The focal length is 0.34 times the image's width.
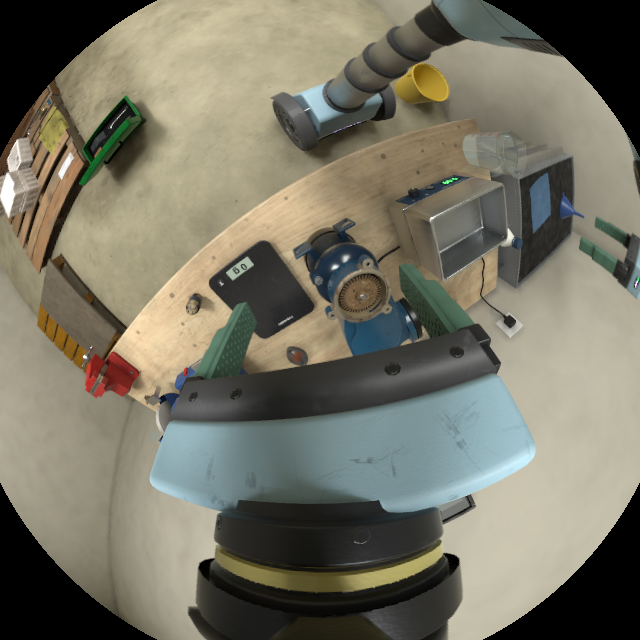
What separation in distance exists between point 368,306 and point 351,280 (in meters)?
0.058

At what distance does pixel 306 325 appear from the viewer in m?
0.585

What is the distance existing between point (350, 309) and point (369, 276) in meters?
0.059

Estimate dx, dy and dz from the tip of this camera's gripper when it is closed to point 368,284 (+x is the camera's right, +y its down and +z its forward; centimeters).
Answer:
(6.8, -3.4, 15.5)

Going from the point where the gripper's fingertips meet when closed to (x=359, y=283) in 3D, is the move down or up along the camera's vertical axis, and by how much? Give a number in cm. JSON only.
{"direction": "up", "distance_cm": 3.4}

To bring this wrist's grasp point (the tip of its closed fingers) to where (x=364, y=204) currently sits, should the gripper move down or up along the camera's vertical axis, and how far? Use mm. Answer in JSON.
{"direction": "up", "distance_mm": 235}

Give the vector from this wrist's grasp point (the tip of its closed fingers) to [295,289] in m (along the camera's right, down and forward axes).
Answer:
(-0.058, -0.052, 0.341)

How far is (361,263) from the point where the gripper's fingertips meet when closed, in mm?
150

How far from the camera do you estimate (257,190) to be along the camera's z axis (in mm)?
1070

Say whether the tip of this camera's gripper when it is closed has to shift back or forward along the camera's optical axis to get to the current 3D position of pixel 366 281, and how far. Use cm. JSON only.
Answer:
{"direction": "forward", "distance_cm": 15.1}

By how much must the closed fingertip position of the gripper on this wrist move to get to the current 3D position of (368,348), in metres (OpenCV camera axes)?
(0.086, 0.070, 0.233)

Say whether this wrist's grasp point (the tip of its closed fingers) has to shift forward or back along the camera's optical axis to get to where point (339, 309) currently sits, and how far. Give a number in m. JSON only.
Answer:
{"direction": "forward", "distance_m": 0.163}

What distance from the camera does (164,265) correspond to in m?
1.170

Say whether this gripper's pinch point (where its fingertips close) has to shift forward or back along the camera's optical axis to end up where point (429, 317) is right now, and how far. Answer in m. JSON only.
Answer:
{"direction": "back", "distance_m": 0.052}

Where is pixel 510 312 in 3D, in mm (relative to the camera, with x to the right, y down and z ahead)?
(712, -28, 588)

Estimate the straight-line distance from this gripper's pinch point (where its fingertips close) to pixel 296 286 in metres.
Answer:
0.346

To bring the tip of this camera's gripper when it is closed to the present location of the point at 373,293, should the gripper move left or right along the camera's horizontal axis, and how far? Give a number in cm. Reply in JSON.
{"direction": "right", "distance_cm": 7.9}

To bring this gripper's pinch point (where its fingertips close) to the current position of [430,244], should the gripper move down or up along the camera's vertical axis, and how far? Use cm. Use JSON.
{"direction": "up", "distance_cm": 12.3}

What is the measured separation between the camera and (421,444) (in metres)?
0.038

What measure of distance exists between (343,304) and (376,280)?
61 millimetres
